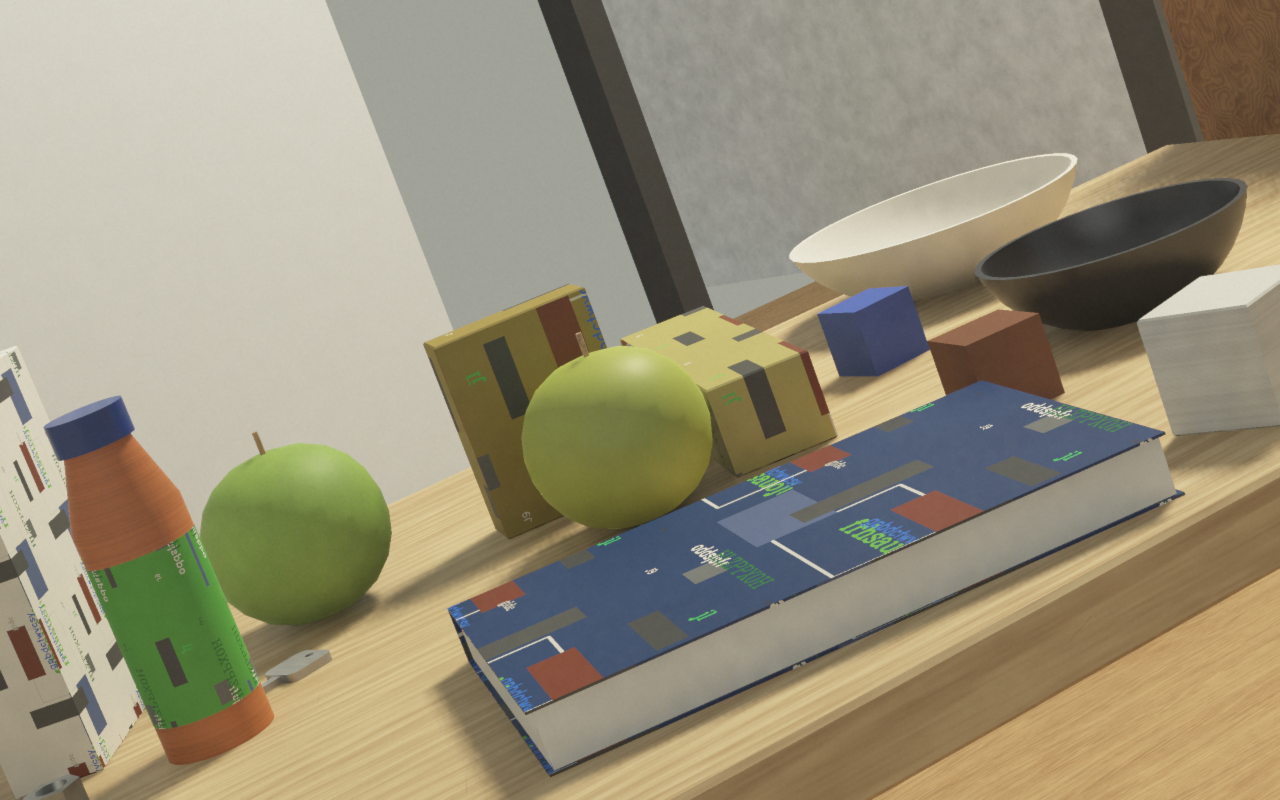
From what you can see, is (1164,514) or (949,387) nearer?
(1164,514)

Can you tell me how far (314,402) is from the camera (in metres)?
3.374

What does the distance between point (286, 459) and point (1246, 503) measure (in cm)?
41.4

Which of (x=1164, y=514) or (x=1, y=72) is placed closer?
(x=1164, y=514)

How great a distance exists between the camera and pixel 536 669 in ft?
2.300

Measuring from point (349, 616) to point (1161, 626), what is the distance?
385 millimetres

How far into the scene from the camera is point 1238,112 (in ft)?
4.287

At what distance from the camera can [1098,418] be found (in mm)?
745

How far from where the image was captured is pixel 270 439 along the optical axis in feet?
10.986

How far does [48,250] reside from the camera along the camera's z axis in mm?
3203

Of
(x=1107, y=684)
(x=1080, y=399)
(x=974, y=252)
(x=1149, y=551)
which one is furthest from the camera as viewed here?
(x=1107, y=684)

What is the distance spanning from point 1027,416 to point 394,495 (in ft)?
8.885

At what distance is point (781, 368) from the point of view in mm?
927

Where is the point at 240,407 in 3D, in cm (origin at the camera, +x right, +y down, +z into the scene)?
(-60.0, 1.1, 332.8)

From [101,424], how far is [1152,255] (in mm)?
423

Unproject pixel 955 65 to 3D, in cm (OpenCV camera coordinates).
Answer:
(79.3, -84.1, 556.8)

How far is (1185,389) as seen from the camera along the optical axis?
759 mm
